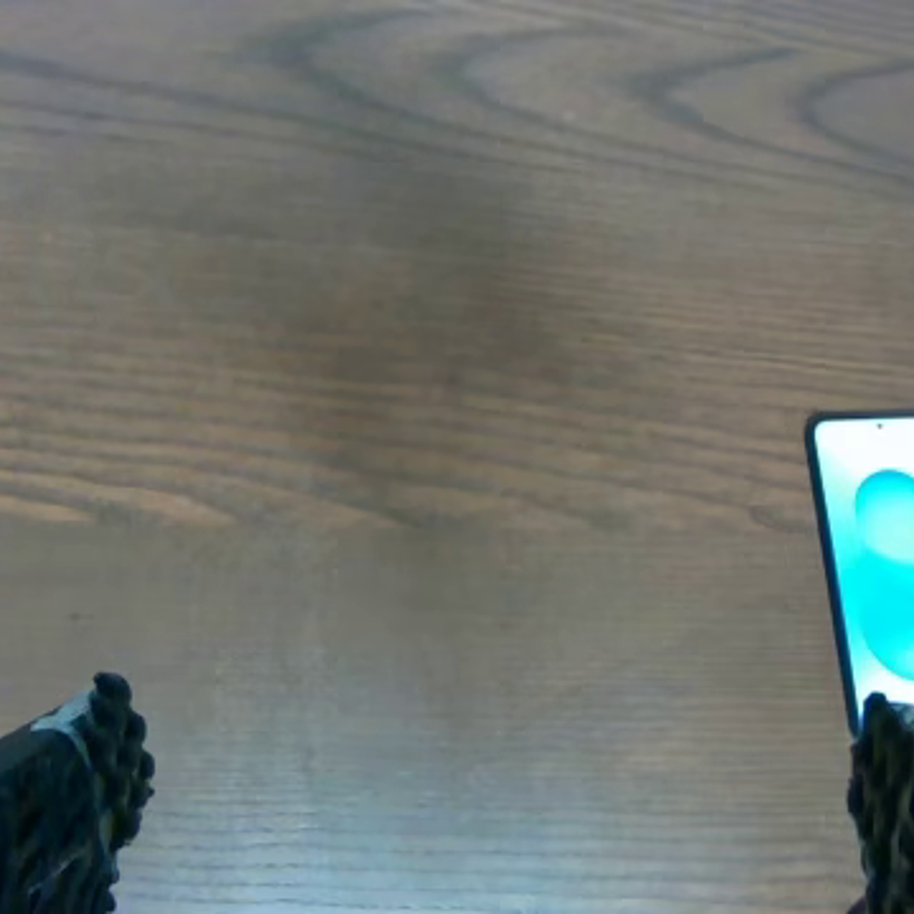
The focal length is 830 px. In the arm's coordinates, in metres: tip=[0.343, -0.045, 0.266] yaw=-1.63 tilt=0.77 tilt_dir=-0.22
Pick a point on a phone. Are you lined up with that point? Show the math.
Phone: pixel (897, 544)
Where the gripper would land if lowered straight down: (406, 720)
Error right in the picture: about 0.234 m
Error up in the picture: about 0.082 m
Picture right, in the arm's axes = (cos(yaw), sin(yaw)) = (cos(-1.63), sin(-1.63)) = (-0.059, -0.998)
Picture up, in the arm's axes = (-sin(yaw), cos(yaw)) = (0.998, -0.059)
Move = error right * picture right + error up * picture up = 0.234 * (-0.059, -0.998) + 0.082 * (0.998, -0.059) = (0.068, -0.238) m
New position = tip + move = (0.343, -0.045) + (0.068, -0.238) = (0.411, -0.283) m
Distance to move = sqrt(0.068^2 + (-0.238)^2) = 0.248 m
Lined up (within 0.02 m)? 0.248 >= 0.02, so no
